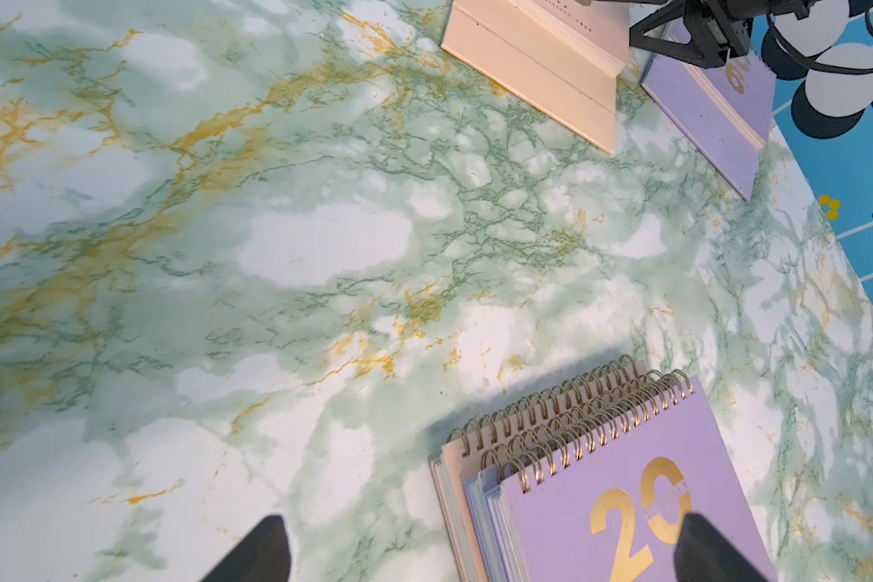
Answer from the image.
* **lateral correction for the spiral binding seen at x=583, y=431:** right
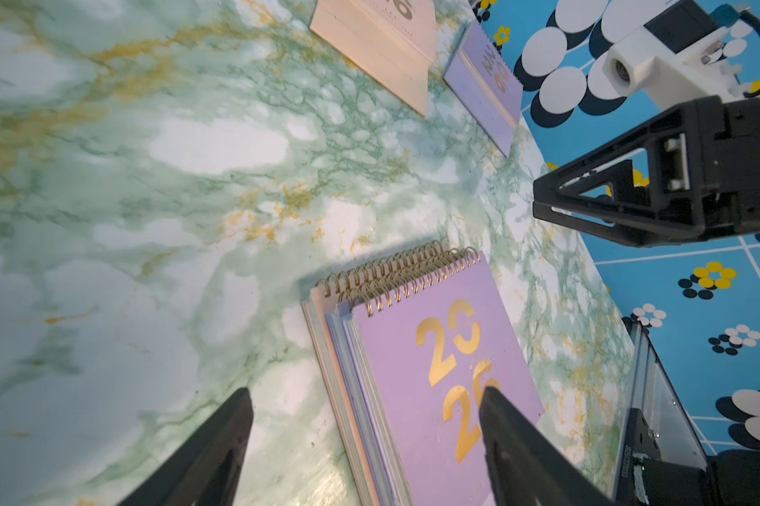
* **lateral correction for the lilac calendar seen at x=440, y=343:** right
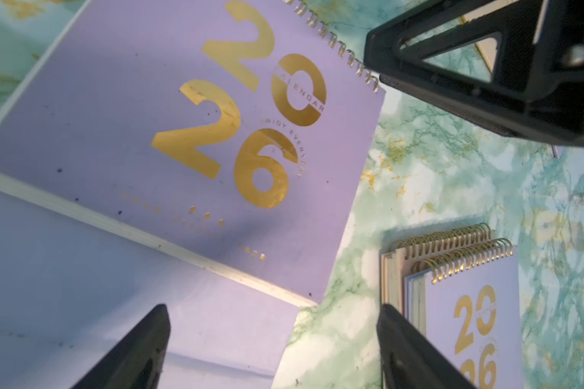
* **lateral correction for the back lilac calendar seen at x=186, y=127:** left
